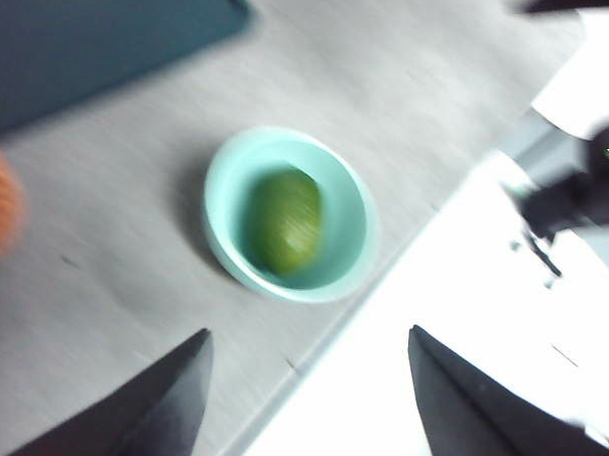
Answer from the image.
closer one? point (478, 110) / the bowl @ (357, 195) The bowl @ (357, 195)
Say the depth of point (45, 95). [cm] 30.4 cm
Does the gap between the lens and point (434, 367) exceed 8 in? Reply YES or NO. NO
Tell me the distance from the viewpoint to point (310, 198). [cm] 31.0 cm
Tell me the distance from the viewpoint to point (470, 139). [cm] 51.4 cm
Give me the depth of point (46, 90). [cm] 30.6 cm
